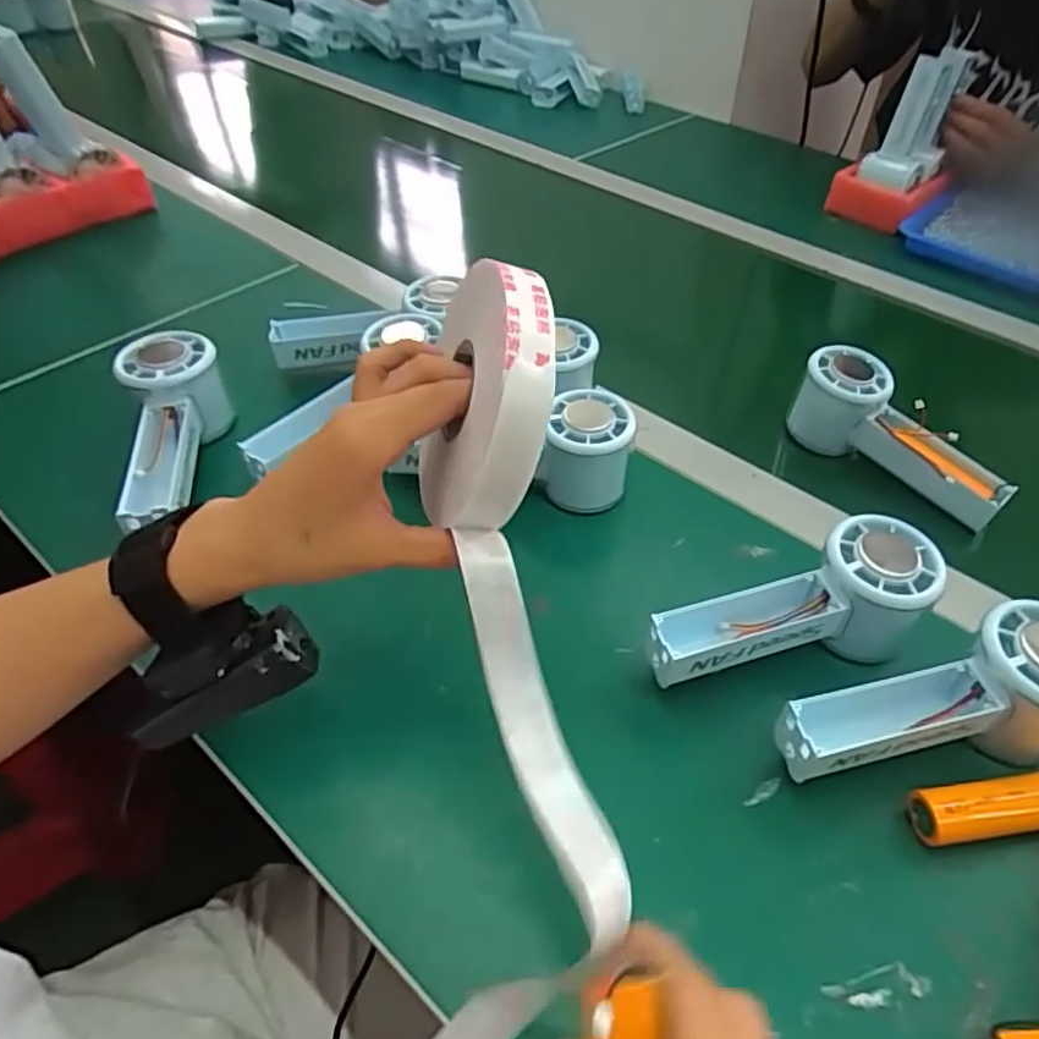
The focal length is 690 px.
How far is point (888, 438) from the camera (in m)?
0.447
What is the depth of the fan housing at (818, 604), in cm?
35.4
